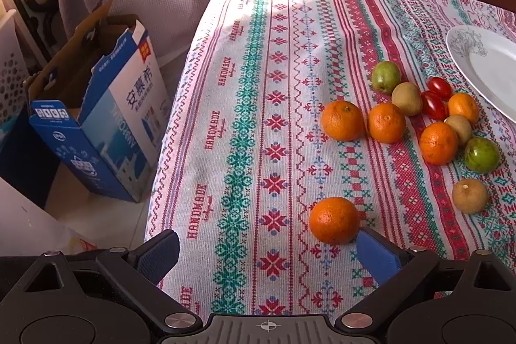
**is the lone orange at <334, 219> over 20 millimeters wide
Write 1 for yes and 0 for no.**
1

**For the log: distance between the lone orange at <334, 219> and the patterned cloth at <269, 82> (mm)? No need to be exact.**
149 millimeters

**What's the camera depth reading for the blue carton at <107, 107> (mm)? No need to be exact.**
416 millimeters

**Nearer to camera: the lone orange at <334, 219>, or the patterned cloth at <269, 82>?**
the lone orange

